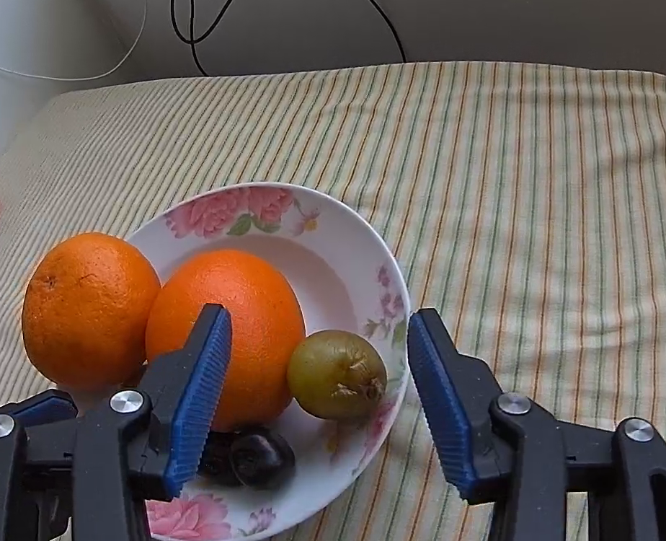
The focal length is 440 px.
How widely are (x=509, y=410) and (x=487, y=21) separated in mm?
412

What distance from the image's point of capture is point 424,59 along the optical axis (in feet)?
1.42

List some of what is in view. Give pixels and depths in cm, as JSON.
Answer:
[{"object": "green-brown fruit", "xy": [338, 375], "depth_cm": 14.3}, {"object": "orange", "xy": [255, 298], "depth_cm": 15.7}, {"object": "flowered white plate", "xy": [241, 211], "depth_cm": 23.1}]

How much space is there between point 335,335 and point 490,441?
0.274 feet

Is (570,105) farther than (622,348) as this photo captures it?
Yes

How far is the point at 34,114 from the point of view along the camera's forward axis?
45.7 centimetres

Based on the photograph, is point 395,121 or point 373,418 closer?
point 373,418

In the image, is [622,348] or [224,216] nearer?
[622,348]

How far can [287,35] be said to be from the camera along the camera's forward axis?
1.460ft

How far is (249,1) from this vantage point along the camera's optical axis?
41.0 cm

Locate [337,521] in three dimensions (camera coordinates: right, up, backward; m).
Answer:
(0.003, -0.104, -0.162)

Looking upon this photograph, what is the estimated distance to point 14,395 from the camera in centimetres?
23.5

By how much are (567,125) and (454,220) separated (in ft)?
0.32

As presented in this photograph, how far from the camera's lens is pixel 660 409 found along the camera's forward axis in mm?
144

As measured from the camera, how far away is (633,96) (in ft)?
0.71

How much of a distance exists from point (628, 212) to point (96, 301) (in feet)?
0.83

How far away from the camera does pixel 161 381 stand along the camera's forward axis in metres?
0.09

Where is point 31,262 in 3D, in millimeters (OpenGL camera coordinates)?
(-247, -3, -306)
